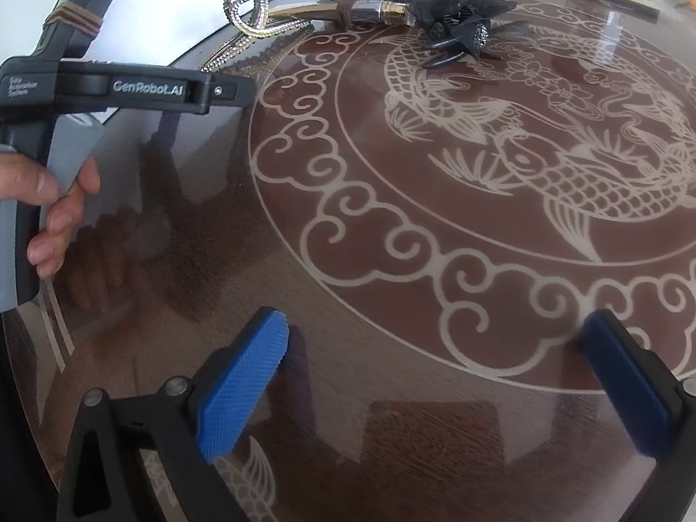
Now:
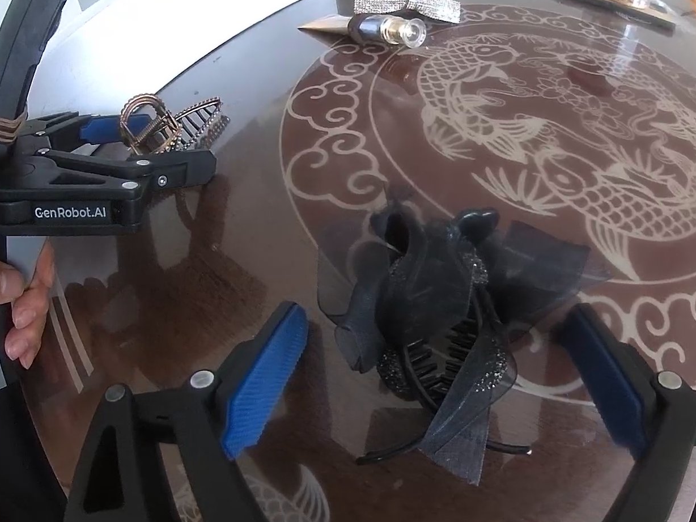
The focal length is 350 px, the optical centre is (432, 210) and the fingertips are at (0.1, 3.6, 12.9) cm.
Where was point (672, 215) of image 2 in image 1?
[641, 196]
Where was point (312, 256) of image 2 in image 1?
[269, 235]
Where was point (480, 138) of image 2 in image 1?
[440, 120]
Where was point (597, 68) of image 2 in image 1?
[571, 52]
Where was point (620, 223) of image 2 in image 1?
[582, 203]
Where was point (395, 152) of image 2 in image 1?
[355, 136]
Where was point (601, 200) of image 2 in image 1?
[562, 180]
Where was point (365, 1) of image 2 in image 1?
out of view
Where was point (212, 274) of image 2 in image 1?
[180, 254]
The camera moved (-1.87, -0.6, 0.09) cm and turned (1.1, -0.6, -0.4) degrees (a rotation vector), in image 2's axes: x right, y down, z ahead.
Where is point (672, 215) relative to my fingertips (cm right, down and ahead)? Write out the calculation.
Match in image 1: (641, 196)
Lens distortion: too large to triangulate
Depth by eye: about 14.9 cm
Right of the camera: about 12.3 cm
Down from the camera: about 0.3 cm
From the fingertips = (right, down, depth) - fingertips = (12.3, 0.3, 14.9) - (0.1, 3.6, 12.9) = (12.2, -3.3, 2.0) cm
Between the fingers? no
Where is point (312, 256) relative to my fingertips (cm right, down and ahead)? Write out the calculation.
Match in image 1: (269, 235)
Lens distortion: too large to triangulate
Depth by eye: about 13.8 cm
Right of the camera: about -5.0 cm
Down from the camera: about 1.9 cm
From the fingertips = (right, down, depth) - fingertips = (-5.0, 1.9, 13.8) - (0.1, 3.6, 12.9) = (-5.1, -1.7, 0.9) cm
Between the fingers? no
